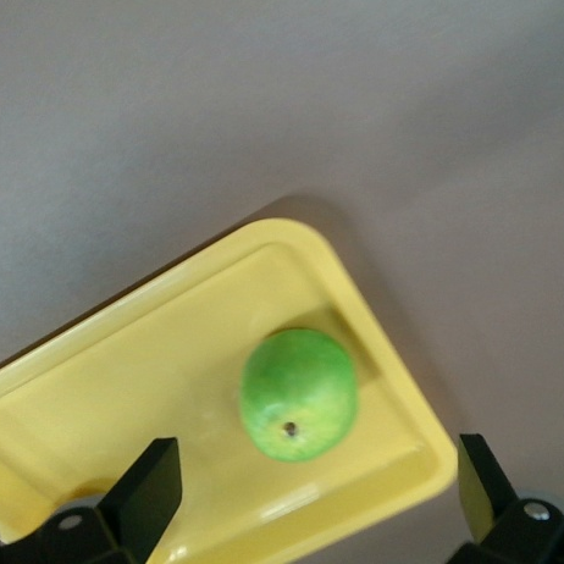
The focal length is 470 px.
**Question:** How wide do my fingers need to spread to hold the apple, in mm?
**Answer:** About 72 mm across.

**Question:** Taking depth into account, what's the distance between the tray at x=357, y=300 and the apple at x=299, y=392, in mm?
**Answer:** It's about 65 mm.

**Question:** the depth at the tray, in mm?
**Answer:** I'd estimate 295 mm.

